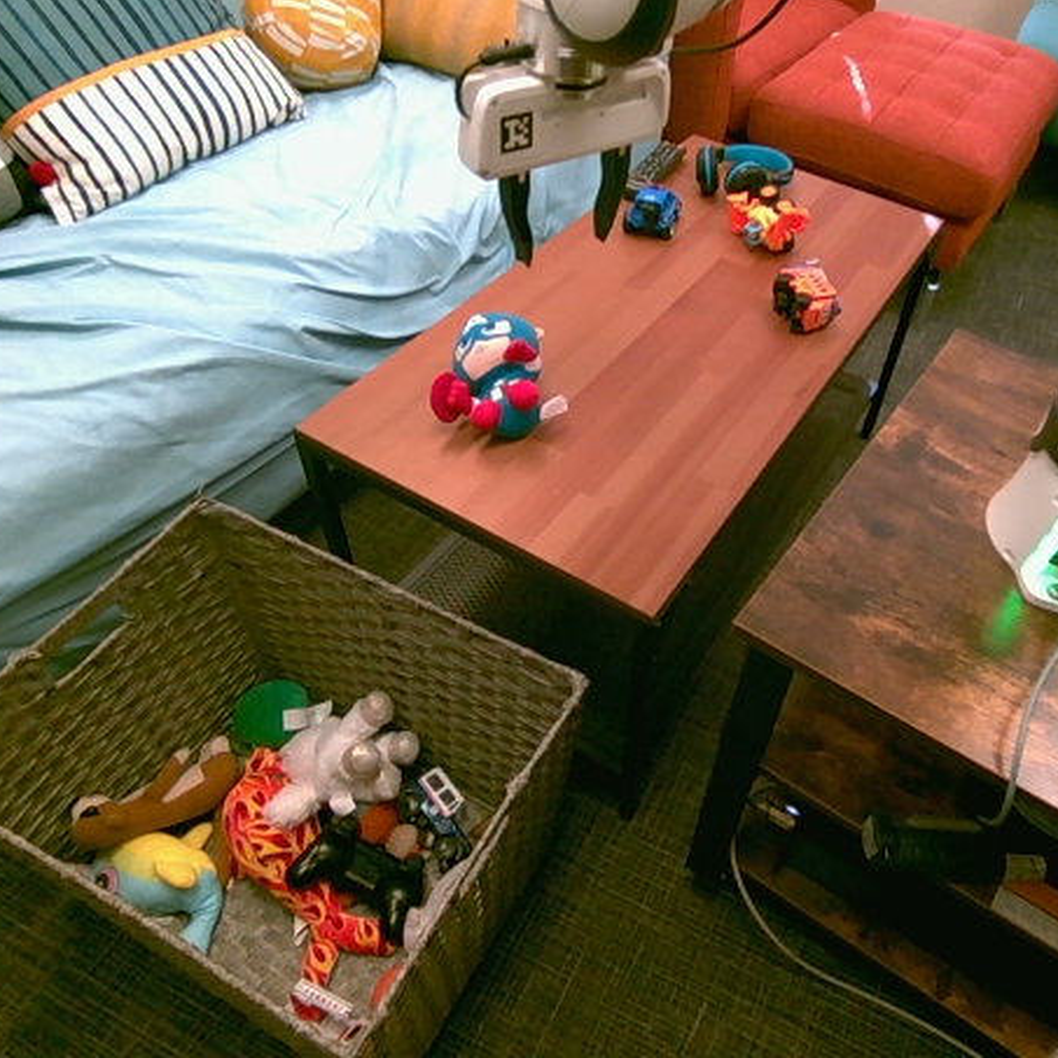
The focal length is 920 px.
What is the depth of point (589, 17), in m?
0.588
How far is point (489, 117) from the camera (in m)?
0.728
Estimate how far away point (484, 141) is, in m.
0.738
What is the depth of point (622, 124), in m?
0.815
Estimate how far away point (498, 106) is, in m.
0.727
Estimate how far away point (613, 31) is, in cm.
59.2
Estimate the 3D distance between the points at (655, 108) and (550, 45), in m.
0.139
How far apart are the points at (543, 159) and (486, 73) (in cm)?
8.6
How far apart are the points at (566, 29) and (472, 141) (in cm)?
16.5
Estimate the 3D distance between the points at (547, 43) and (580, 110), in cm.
7.5
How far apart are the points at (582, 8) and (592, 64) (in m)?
0.045
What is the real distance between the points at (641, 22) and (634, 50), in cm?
2.1
